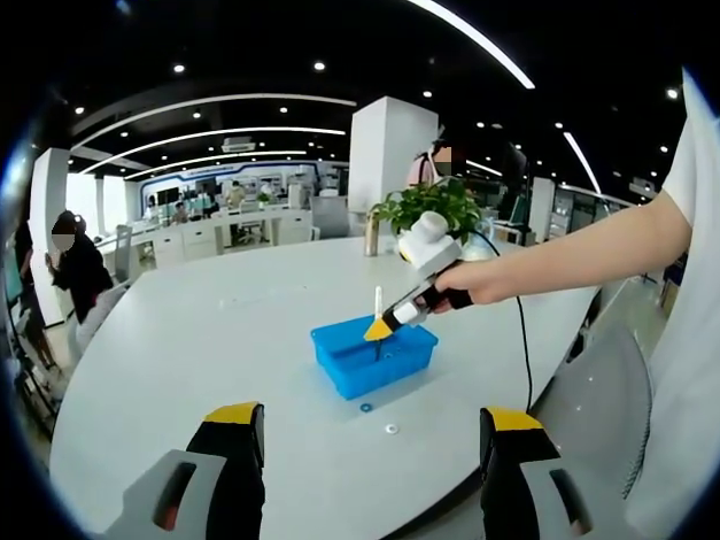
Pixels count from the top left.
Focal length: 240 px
* **depth reading for the white table at (223, 337):** 42.4 centimetres
* **the blue container at (371, 355) distance from lens:** 39.0 centimetres
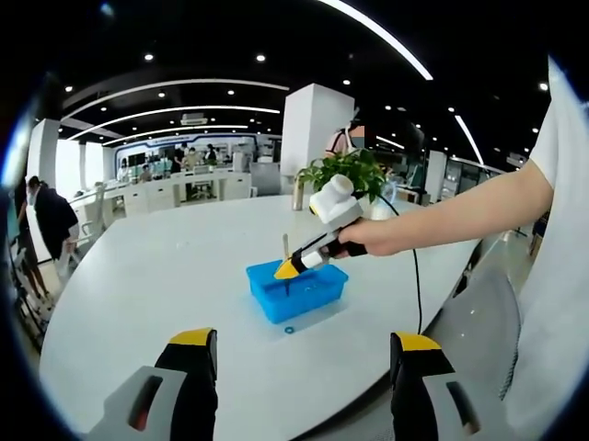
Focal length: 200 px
* **depth reading for the counter at (167, 277):** 38.3 centimetres
* **point (221, 224) distance from lens:** 73.5 centimetres
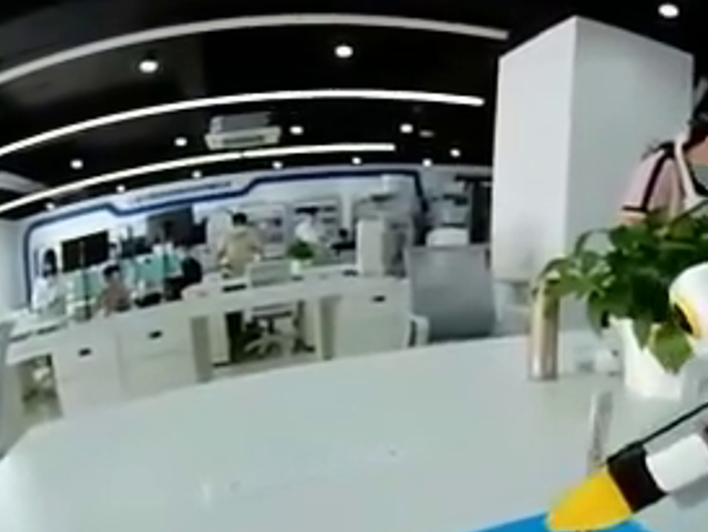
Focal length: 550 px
* **depth reading for point (281, 380):** 109.4 centimetres
* **point (278, 421) distance from lens:** 83.3 centimetres
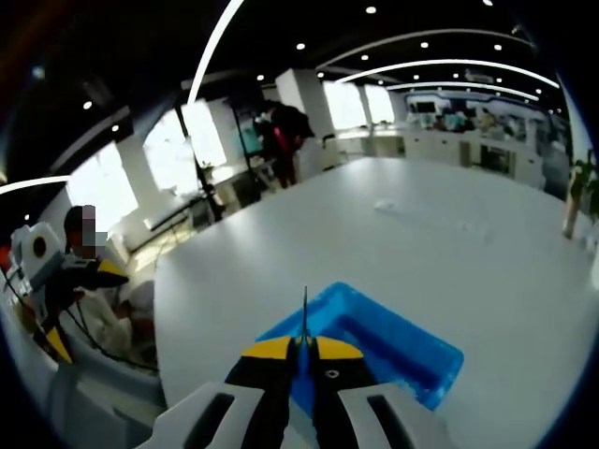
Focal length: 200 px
* **depth reading for the container at (392, 351):** 17.8 centimetres
* **point (347, 403) distance from lens:** 4.4 centimetres
